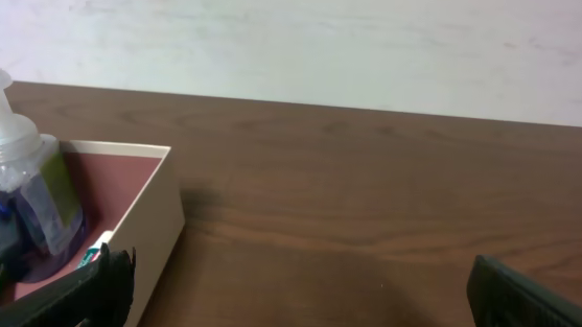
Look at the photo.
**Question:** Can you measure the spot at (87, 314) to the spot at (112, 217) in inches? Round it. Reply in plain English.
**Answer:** The Euclidean distance from the spot at (87, 314) to the spot at (112, 217) measures 12 inches.

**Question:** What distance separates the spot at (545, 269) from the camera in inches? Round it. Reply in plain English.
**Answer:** Seen from the camera, the spot at (545, 269) lies at a depth of 12 inches.

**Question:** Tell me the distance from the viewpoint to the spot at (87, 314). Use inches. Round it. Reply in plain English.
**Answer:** Measured from the camera, the spot at (87, 314) is 3 inches away.

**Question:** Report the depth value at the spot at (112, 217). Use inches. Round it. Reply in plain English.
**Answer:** The z-distance from the camera to the spot at (112, 217) is 14 inches.

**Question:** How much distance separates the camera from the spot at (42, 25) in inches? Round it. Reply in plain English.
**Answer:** The camera's distance to the spot at (42, 25) comes out to 24 inches.

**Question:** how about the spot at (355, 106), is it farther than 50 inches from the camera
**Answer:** nope

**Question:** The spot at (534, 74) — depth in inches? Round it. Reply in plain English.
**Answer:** The range from the camera to the spot at (534, 74) is 21 inches.

